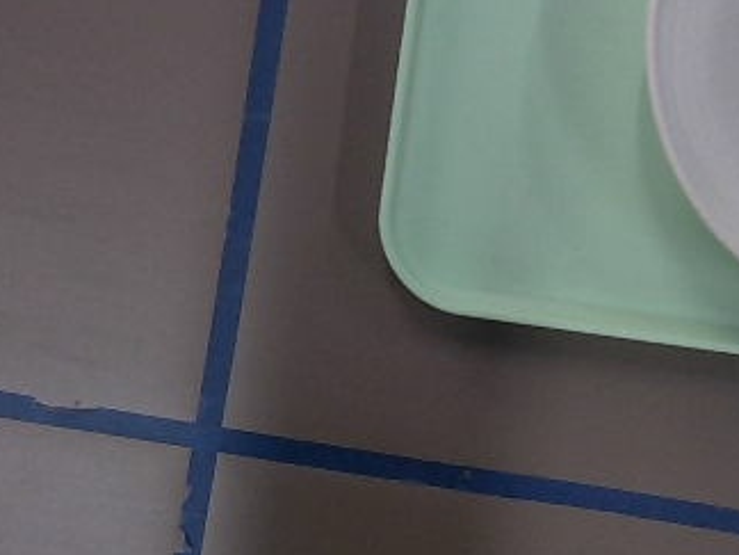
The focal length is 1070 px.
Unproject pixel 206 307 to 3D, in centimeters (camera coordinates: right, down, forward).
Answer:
(-6.0, 1.1, 39.9)

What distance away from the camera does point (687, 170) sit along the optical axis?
383 millimetres

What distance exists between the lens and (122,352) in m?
0.398

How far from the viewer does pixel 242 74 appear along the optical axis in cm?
39.5

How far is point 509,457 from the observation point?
40.6 cm

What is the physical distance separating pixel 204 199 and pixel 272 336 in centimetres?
5.5

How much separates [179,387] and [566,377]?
0.146 metres

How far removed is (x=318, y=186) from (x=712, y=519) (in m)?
0.202

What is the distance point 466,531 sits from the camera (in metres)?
0.406

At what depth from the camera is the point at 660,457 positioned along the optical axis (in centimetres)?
40.8

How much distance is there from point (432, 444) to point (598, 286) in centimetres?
8.7

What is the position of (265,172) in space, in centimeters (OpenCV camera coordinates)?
(-3.7, -3.8, 39.7)

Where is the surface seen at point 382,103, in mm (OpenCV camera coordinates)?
(5, -63, 397)

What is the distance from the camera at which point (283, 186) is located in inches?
15.64

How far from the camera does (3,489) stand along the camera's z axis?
39.9 centimetres

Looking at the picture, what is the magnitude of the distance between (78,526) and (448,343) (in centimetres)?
15.4

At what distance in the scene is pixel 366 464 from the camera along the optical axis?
0.404 metres

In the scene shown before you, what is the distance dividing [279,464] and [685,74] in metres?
0.209
